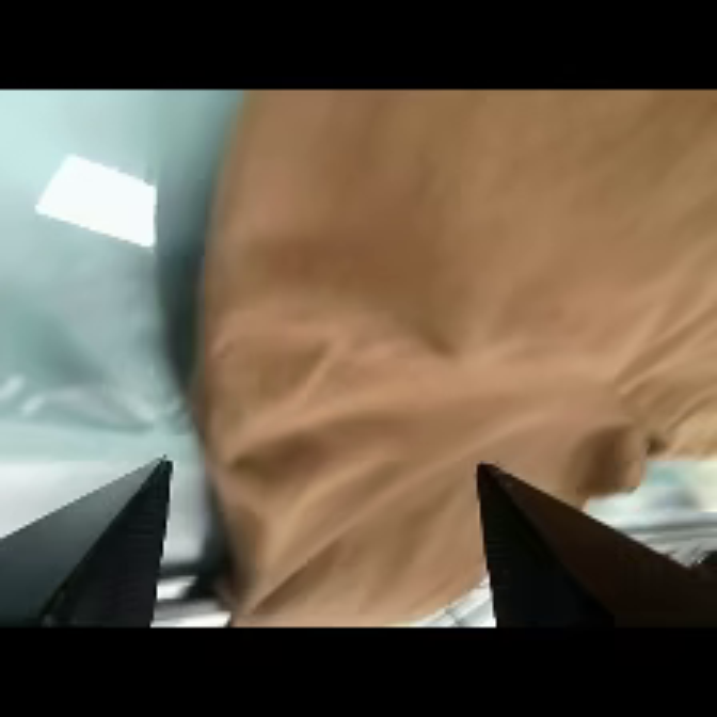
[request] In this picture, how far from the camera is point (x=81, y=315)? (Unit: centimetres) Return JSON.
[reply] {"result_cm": 13.4}
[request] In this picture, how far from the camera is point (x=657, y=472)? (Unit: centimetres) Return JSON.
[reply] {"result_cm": 39.1}
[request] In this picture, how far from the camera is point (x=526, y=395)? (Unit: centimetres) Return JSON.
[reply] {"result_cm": 23.4}
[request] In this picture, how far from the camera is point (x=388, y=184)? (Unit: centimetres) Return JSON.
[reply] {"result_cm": 14.1}
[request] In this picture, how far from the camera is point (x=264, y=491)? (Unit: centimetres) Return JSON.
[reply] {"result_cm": 19.2}
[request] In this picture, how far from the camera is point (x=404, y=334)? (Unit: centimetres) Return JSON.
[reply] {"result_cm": 17.6}
